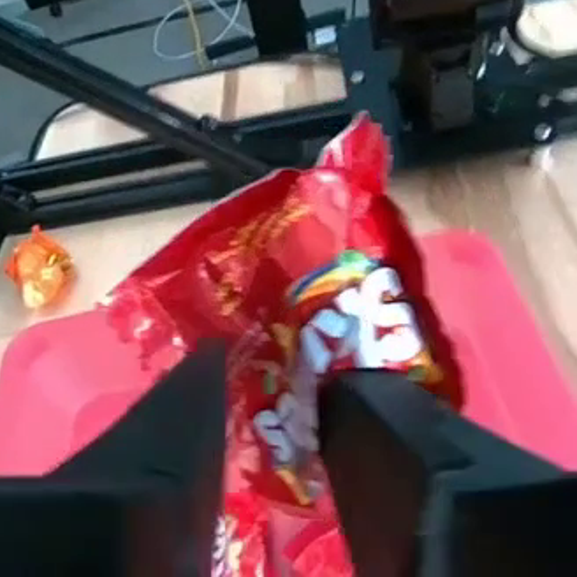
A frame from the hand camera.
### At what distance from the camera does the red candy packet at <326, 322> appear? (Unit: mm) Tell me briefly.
Roughly 95 mm.

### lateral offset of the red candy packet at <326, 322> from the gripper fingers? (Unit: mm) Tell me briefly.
From here, 7 mm right.

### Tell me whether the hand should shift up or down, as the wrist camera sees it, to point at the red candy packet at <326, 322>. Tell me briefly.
Up from the camera's view.

